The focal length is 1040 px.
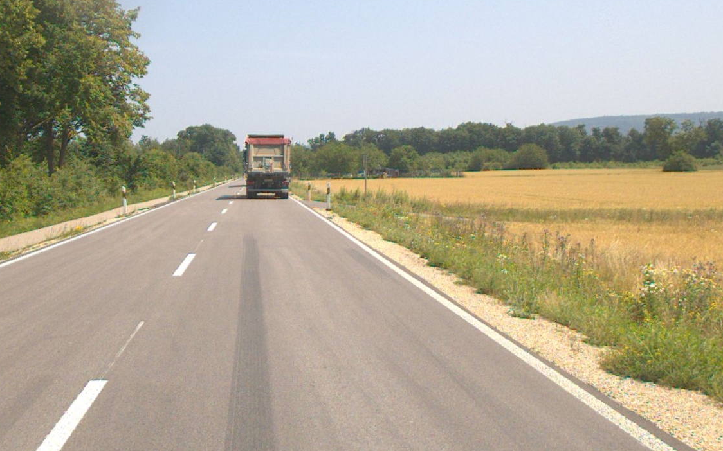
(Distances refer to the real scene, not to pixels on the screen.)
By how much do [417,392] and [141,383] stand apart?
200 centimetres

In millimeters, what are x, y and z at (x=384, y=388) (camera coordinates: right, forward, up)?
(157, 7511, -1104)

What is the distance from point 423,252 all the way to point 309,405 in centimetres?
1458

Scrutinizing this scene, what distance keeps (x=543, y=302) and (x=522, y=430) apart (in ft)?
20.5

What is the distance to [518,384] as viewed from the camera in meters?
7.79

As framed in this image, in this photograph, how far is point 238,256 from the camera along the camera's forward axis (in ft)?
62.6

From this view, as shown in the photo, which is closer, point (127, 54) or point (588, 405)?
point (588, 405)

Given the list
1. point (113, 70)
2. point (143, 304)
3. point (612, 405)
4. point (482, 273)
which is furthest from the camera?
point (113, 70)

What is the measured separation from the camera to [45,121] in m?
63.0

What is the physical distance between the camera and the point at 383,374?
26.8 feet

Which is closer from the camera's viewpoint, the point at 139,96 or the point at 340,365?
the point at 340,365

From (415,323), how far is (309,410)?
13.8ft

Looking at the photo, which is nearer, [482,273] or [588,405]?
[588,405]

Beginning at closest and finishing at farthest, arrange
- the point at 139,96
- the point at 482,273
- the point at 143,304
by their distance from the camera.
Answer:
the point at 143,304, the point at 482,273, the point at 139,96

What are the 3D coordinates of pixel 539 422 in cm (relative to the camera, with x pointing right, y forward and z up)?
(111, 668, -117)

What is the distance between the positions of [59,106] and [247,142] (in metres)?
11.0

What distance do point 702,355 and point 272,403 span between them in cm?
371

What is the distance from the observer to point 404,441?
6.16m

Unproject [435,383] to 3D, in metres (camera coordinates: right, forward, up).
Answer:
(0.54, 7.83, -1.11)

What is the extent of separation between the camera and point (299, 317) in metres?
11.3

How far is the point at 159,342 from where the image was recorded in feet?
30.6

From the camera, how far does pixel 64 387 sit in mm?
7485

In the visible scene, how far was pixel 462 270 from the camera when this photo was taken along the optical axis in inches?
675
